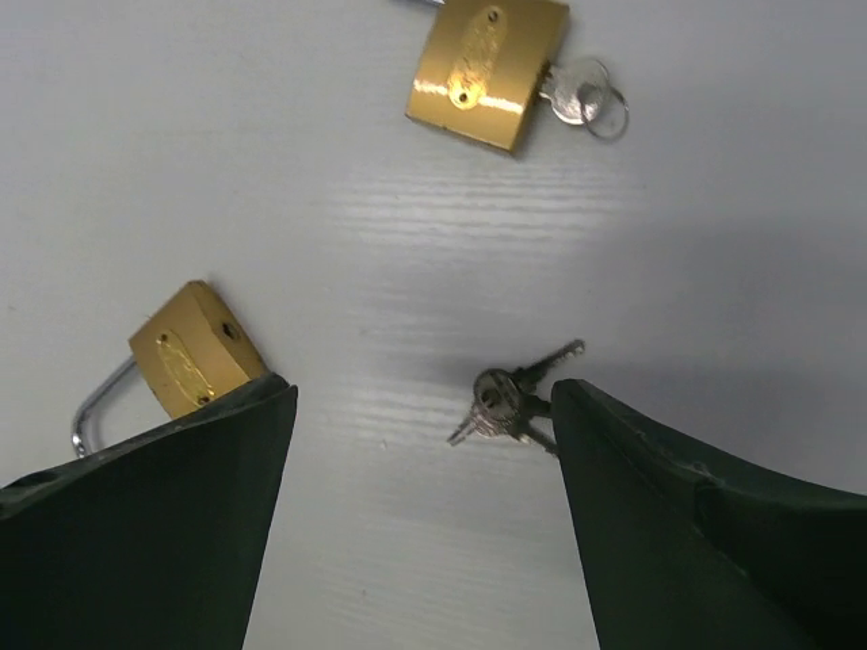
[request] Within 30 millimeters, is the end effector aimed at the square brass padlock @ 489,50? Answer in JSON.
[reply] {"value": false}
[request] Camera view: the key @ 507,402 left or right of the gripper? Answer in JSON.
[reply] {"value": "right"}
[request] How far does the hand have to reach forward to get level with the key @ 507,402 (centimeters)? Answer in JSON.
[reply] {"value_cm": 2.1}
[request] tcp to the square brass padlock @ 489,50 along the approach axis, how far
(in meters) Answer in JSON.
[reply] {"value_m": 0.093}
